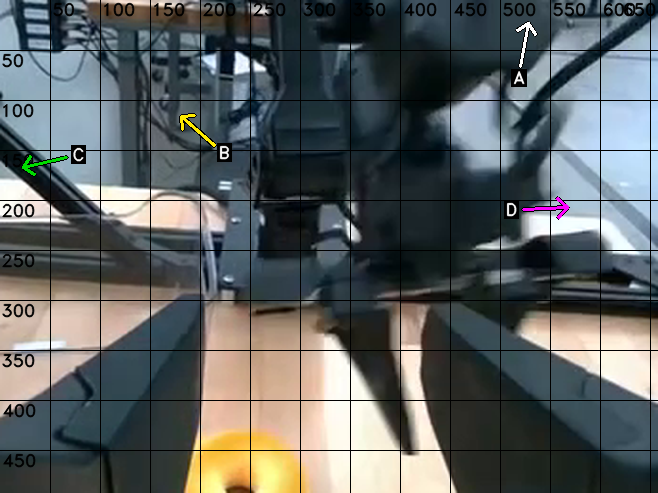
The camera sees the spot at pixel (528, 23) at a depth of 25.7 centimeters.
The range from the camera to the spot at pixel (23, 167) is 49.4 centimeters.
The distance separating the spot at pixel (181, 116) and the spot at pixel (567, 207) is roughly 181.9 centimeters.
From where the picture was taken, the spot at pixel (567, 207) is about 273.8 centimeters away.
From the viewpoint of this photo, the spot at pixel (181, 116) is 296.7 centimeters away.
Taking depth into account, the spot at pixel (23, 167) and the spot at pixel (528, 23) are 41.5 centimeters apart.
